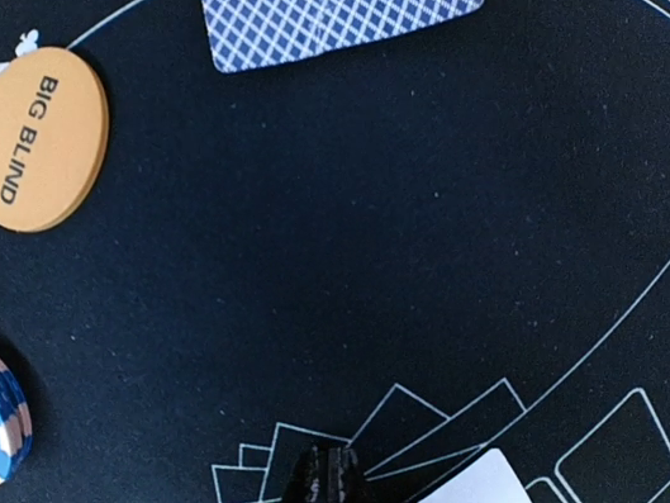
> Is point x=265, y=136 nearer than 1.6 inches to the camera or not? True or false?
false
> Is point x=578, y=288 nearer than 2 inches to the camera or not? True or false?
false
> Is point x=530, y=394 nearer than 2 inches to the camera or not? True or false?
false
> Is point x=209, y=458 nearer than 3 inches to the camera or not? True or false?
false
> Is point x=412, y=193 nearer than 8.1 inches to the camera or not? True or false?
true
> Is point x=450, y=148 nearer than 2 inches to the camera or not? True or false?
false
